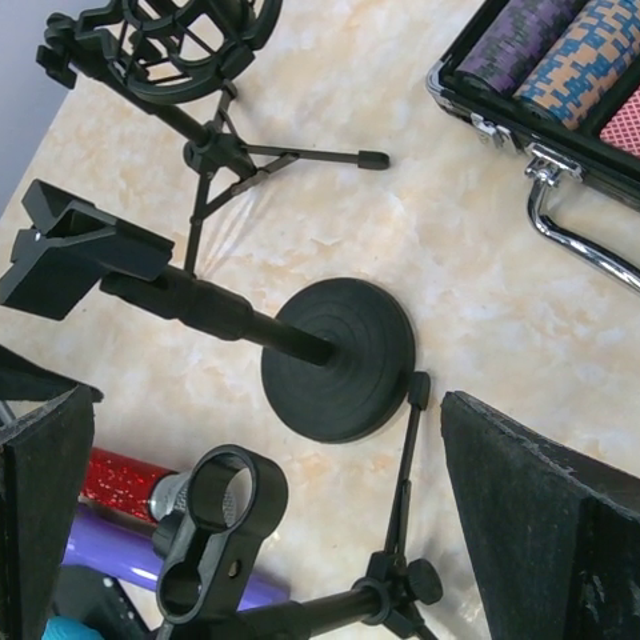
Lateral offset, tool tip to the case handle (meters)?
Answer:
right: 0.147 m
what's the side-to-side gap from the fingers to the tripod @ (83,46)
In meters, please.
Answer:
left: 0.103 m
tcp to the case handle along the approach axis, how far
In meters, please.
Answer:
approx. 0.179 m
